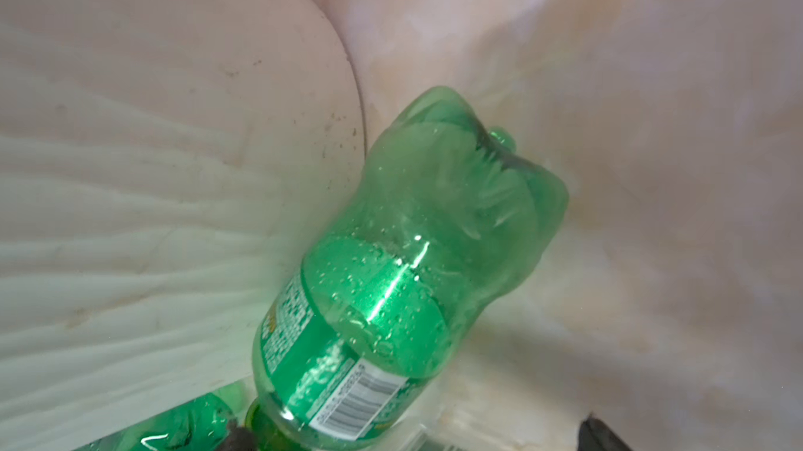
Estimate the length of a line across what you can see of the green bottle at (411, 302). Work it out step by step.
Real size ≈ 5.4 cm
Opposite edges: (326, 230), (459, 342)
Size in pixels = sqrt((459 - 326)^2 + (342 - 230)^2) = 174 px
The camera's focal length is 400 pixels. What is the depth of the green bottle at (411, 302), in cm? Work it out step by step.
Distance from the camera = focal length * real size / size in pixels = 400 * 5.4 / 174 = 12.4 cm
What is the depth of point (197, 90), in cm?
11.6
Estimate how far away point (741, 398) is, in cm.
11.2
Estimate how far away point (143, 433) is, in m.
0.195
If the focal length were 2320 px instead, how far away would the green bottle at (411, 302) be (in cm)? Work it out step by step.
Distance from the camera = focal length * real size / size in pixels = 2320 * 5.4 / 174 = 72.0 cm
